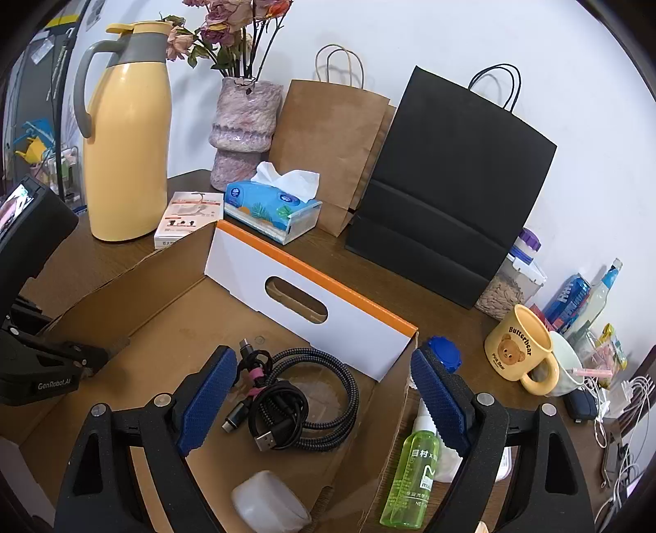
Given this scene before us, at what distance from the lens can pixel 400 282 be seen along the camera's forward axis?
390 millimetres

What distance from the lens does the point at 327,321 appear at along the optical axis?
22.6 centimetres

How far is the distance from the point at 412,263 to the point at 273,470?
1.133 ft

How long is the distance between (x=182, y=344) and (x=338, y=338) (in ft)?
0.474

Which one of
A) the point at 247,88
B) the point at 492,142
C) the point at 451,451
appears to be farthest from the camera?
the point at 247,88

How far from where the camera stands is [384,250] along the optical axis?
1.298ft

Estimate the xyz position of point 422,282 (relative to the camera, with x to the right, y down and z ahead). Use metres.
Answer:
(0.162, 0.007, 0.395)

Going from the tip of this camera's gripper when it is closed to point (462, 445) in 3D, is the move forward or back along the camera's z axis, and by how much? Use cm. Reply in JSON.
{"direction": "back", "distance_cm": 7.3}

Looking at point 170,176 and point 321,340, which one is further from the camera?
point 170,176

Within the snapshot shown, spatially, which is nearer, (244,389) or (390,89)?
(244,389)

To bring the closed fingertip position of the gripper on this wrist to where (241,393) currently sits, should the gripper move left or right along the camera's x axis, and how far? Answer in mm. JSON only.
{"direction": "left", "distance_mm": 68}

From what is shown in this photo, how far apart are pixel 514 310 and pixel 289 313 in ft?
0.999

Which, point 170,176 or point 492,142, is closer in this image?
point 492,142

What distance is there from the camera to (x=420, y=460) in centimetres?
14.5

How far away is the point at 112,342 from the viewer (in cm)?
15.8

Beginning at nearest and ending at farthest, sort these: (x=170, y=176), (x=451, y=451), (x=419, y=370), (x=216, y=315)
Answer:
(x=419, y=370), (x=451, y=451), (x=216, y=315), (x=170, y=176)

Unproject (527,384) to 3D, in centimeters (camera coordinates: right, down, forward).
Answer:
(30.0, 15.7, 25.7)

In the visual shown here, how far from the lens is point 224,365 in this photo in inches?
3.72

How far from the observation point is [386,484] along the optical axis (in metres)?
0.148

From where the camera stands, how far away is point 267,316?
0.250 m

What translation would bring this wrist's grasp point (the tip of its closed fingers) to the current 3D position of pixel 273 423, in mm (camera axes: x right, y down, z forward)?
(-37, 67, 26)

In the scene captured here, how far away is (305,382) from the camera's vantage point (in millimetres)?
209

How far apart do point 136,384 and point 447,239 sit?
42.4 cm

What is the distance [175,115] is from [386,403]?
83.2cm

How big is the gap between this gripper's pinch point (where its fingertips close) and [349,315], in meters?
0.090

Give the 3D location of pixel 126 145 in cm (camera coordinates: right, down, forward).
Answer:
(-23.7, -15.9, 20.1)

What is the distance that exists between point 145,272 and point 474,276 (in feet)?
1.430
